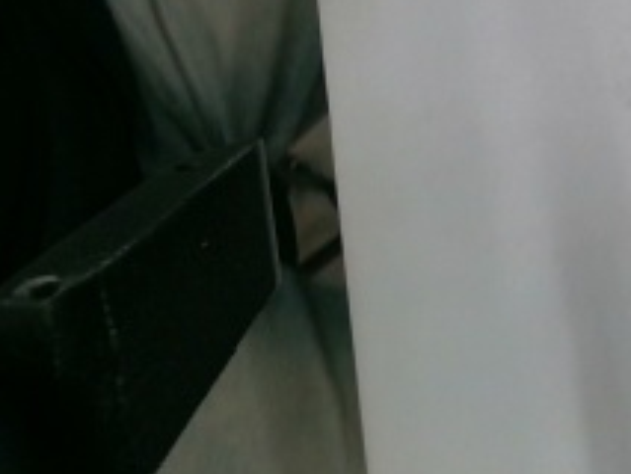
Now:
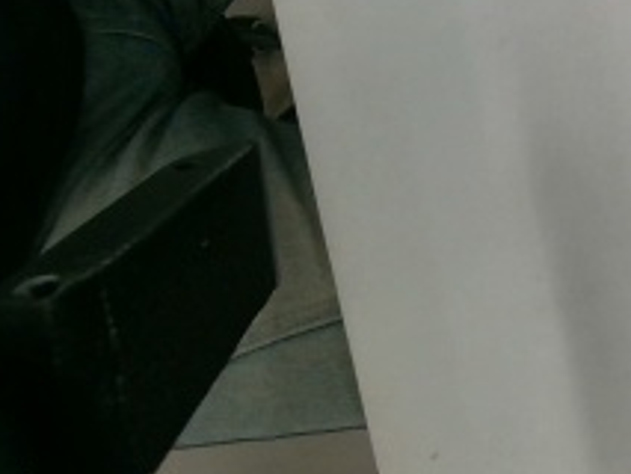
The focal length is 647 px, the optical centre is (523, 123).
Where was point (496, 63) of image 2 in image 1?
[548, 277]
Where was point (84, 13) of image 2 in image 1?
[150, 171]
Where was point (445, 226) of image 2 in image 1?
[488, 446]
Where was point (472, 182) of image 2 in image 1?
[518, 399]
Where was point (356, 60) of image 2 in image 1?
[413, 263]
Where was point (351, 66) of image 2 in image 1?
[406, 269]
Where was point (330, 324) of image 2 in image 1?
out of view
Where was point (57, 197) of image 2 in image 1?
hidden
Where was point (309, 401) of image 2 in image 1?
out of view
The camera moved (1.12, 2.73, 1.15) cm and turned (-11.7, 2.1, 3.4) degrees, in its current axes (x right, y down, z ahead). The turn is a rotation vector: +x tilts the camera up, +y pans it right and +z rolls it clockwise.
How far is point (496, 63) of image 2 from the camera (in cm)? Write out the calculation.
Match in image 1: (548, 277)
Lens distortion: small
Corrected for the turn = (548, 277) rotated by (11.7, -2.1, -3.4) degrees = (529, 141)
Parallax in y = 141 - 63 = 78 px
Pixels from centre = 141 - 123 = 18 px
Depth = (focal length * move down - pixels from centre * move ahead) / parallax = (647 * 2.73 - 18 * 1.15) / 78 = (1766.31 - 20.7) / 78 = 1745.61 / 78 = 22.4 cm
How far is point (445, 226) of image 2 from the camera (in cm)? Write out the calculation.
Match in image 1: (488, 446)
Lens distortion: small
Corrected for the turn = (488, 446) rotated by (11.7, -2.1, -3.4) degrees = (482, 297)
Parallax in y = 297 - 226 = 71 px
Pixels from centre = 297 - 123 = 174 px
Depth = (focal length * move down - pixels from centre * move ahead) / parallax = (647 * 2.73 - 174 * 1.15) / 71 = (1766.31 - 200.1) / 71 = 1566.21 / 71 = 22.1 cm
